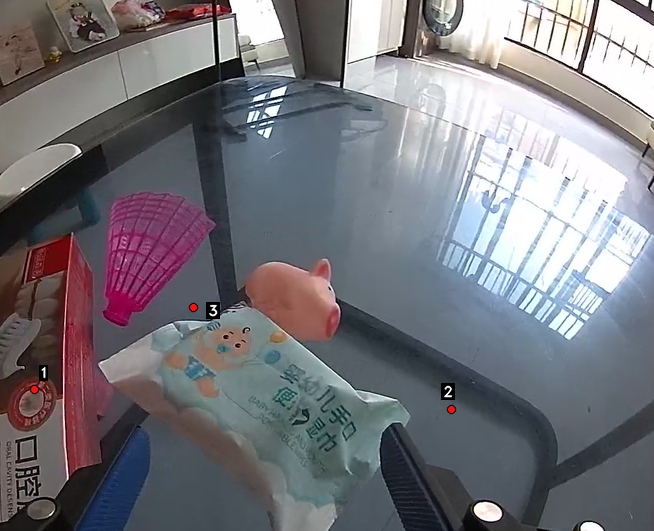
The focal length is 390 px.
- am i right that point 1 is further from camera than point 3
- no
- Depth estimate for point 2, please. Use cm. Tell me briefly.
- About 17 centimeters.
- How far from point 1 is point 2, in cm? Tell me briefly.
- Roughly 19 centimeters in a straight line.
